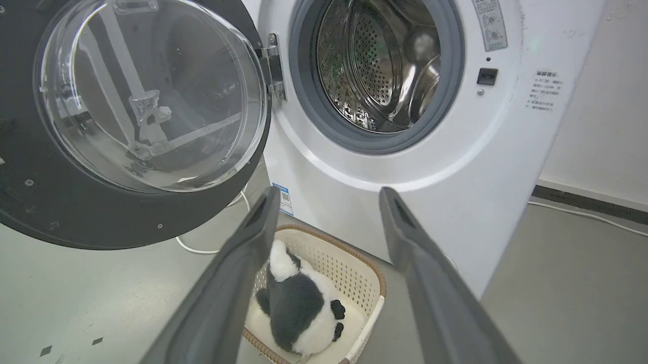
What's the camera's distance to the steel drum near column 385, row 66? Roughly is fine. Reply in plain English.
77 centimetres or so.
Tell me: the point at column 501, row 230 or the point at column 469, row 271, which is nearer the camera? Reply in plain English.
Pretty sure it's the point at column 501, row 230.
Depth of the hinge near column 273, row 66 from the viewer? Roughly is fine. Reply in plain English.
Around 55 centimetres.
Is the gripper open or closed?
The gripper is open, with a clear gap between its two fingers.
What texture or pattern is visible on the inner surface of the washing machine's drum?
The metal surface of the drum is perforated with many small holes.
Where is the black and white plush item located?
The plush item is in the basket on the floor.
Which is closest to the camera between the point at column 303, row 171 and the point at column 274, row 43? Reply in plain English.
the point at column 274, row 43
